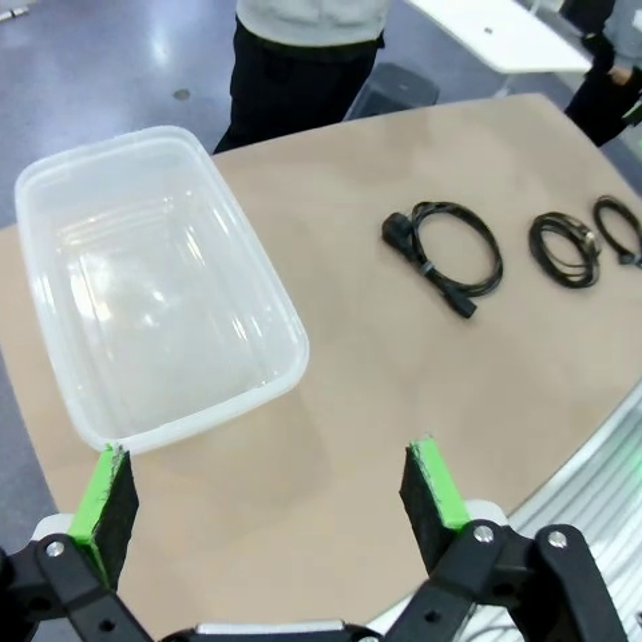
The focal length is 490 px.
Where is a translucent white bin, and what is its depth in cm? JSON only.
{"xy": [173, 331], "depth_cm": 51.7}
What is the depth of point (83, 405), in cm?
36.8
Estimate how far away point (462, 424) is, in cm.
52.7
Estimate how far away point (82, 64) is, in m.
2.04
